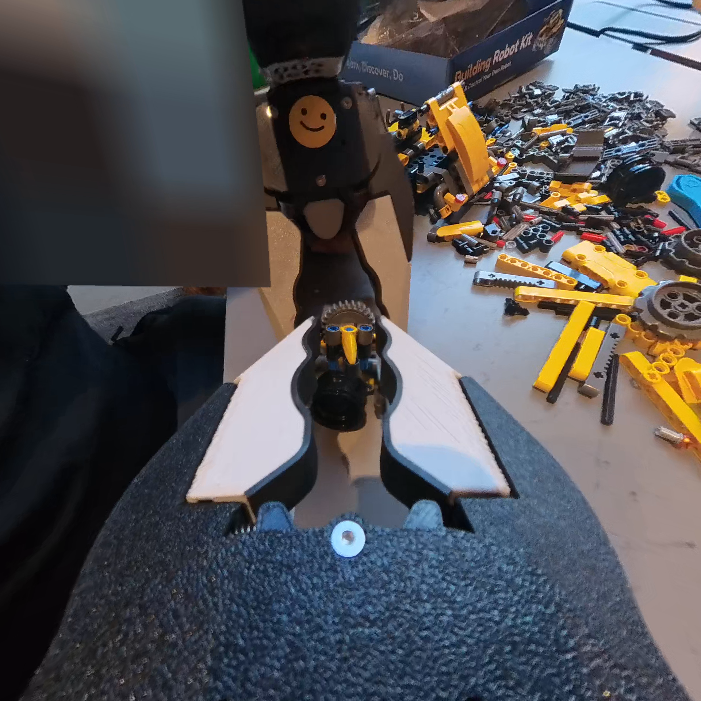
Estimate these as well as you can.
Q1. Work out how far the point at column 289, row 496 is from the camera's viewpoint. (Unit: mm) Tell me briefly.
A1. I'd estimate 70 mm.

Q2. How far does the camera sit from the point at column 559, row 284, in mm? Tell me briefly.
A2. It's about 209 mm away.

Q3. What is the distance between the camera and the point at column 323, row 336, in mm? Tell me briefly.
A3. Looks like 148 mm.

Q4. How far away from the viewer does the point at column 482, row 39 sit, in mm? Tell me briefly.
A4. Roughly 368 mm from the viewpoint.

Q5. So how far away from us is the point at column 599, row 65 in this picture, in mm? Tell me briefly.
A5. The point at column 599, row 65 sits about 399 mm away.

